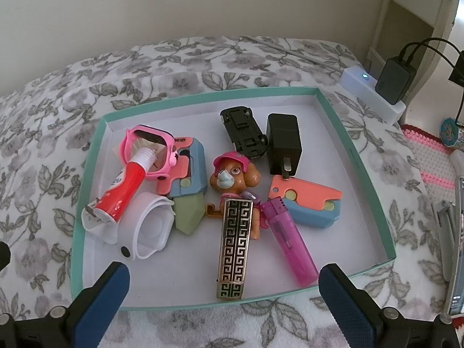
Where along the depth axis is the gold-and-black patterned bar at (237, 209), counting from the camera, in mm? No need to be exact.
The depth is 169 millimetres.
Looking at this photo, is the black charger plug at (396, 78) or the pink lighter at (287, 234) farther from where the picture was taken?
I'd go with the black charger plug.
Measure the width of the gold-and-black patterned bar at (237, 209) from the image. Answer in mm. No need to be exact.
Best guess: 20 millimetres.
